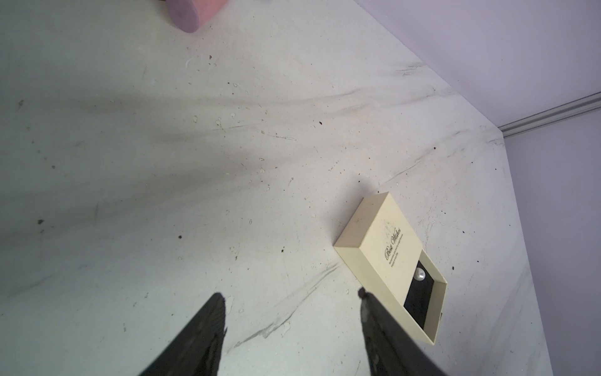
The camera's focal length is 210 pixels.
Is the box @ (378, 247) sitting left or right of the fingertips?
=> right
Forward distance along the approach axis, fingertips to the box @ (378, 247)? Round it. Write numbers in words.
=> ten centimetres
